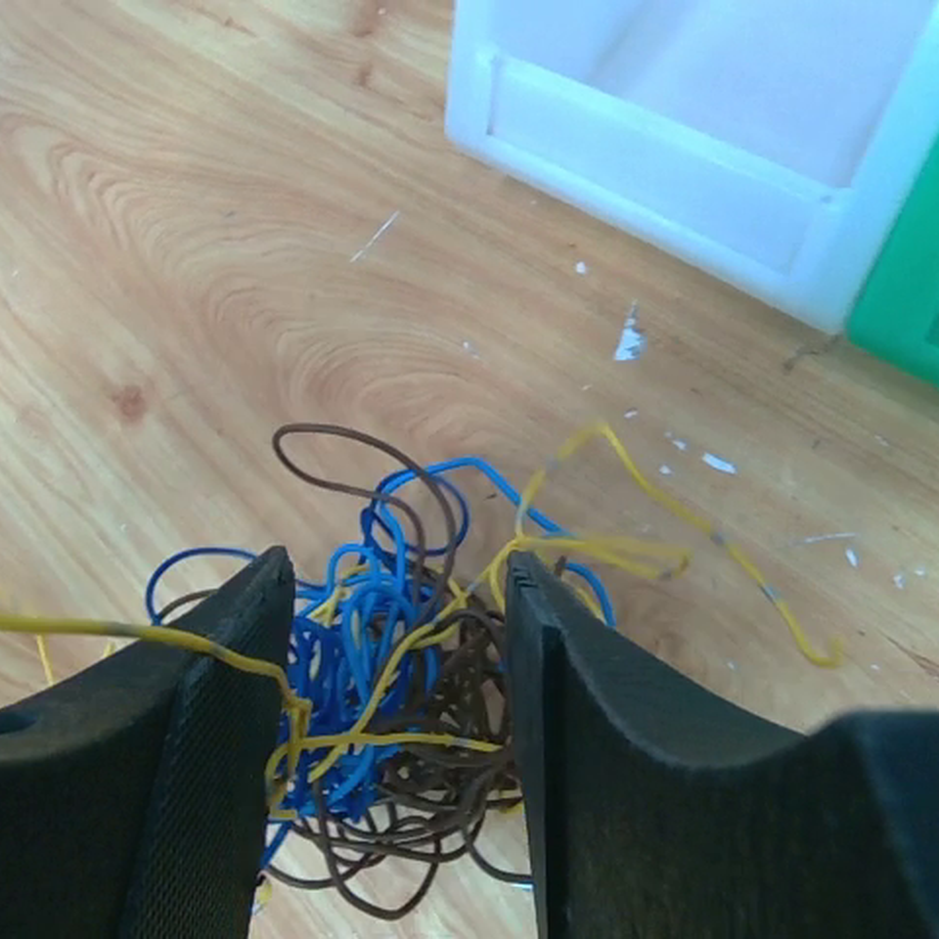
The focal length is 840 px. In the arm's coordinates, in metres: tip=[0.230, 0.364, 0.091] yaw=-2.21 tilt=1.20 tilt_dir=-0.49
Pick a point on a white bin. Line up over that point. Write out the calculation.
White bin: at (689, 165)
Spot straight below the gripper: (528, 628)
Error right in the image ≈ 0.054 m
Error up in the image ≈ 0.098 m
Image right, in the arm's axes = (cos(yaw), sin(yaw)) = (cos(-2.21), sin(-2.21)) = (-0.597, -0.803)
Image up, in the arm's axes = (-sin(yaw), cos(yaw)) = (0.803, -0.597)
Move = error right × image right + error up × image up = 0.054 × (-0.597, -0.803) + 0.098 × (0.803, -0.597) = (0.046, -0.102) m
Target = tip + move = (0.230, 0.364) + (0.046, -0.102) = (0.276, 0.262) m
Length of the move = √(0.046² + (-0.102)²) = 0.112 m
Lined up already (within 0.02 m)? 0.112 ≥ 0.02, so no
